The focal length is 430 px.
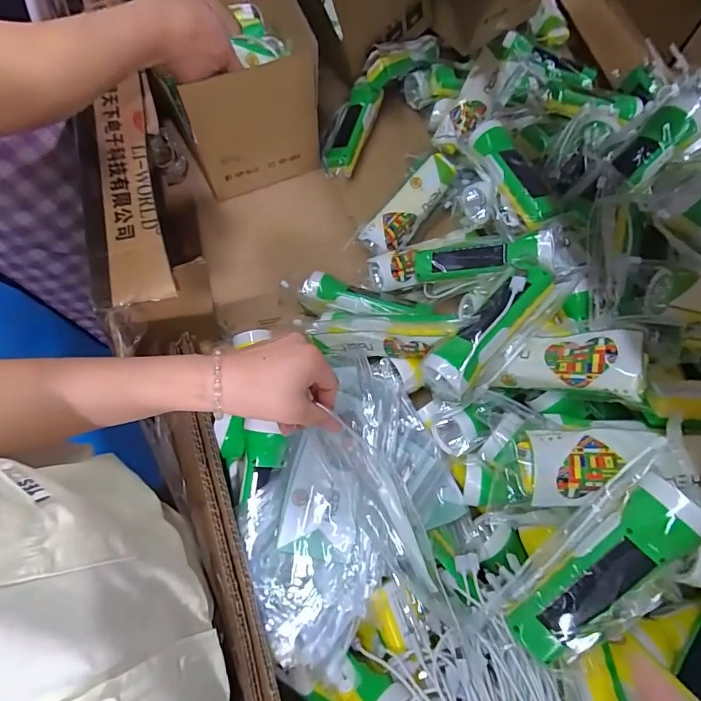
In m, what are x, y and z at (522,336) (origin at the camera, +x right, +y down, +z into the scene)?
(0.180, -0.015, 0.451)

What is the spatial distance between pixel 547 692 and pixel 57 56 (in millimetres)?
636

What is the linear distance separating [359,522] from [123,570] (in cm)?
23.4

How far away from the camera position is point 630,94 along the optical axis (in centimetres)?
66.8

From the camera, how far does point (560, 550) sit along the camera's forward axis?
34.3 cm

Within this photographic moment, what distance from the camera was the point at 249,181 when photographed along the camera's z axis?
2.137ft

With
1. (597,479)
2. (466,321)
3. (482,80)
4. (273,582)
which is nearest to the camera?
(597,479)

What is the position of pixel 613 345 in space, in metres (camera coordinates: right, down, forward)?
(0.241, -0.004, 0.394)

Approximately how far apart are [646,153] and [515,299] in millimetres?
228

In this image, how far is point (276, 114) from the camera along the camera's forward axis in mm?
563

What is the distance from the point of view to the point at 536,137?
0.585m

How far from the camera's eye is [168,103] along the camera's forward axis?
528 millimetres

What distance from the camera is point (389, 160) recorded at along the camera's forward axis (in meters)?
0.700

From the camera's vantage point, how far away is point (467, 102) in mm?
629

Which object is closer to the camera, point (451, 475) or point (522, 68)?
point (451, 475)

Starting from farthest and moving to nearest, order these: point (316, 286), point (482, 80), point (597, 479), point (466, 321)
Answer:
1. point (482, 80)
2. point (316, 286)
3. point (466, 321)
4. point (597, 479)

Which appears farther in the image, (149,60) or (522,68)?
(522,68)

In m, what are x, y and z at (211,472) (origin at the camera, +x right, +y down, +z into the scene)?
(-0.133, 0.117, 0.413)

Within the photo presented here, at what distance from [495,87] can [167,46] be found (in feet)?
1.489

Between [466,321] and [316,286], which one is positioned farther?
[316,286]

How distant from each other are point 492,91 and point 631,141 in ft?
0.734

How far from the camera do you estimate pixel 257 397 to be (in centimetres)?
32.3

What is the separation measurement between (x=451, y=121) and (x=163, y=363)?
22.05 inches
